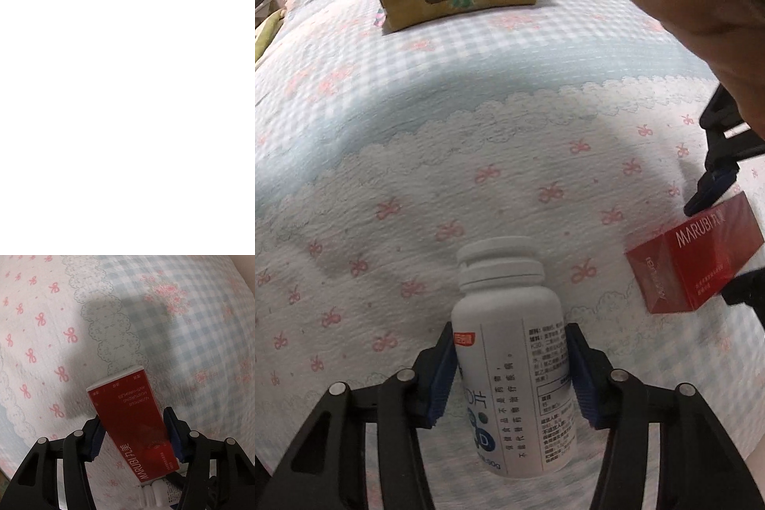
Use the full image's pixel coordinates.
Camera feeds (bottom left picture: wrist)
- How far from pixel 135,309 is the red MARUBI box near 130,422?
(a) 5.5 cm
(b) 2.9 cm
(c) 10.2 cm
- c
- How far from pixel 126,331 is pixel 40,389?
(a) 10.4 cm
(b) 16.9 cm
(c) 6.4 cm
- a
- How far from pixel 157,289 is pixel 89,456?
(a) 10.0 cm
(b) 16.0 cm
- b
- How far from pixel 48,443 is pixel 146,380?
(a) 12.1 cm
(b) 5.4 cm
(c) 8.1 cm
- c
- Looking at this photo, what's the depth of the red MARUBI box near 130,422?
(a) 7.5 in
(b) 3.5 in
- b
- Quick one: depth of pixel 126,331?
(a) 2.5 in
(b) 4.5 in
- b
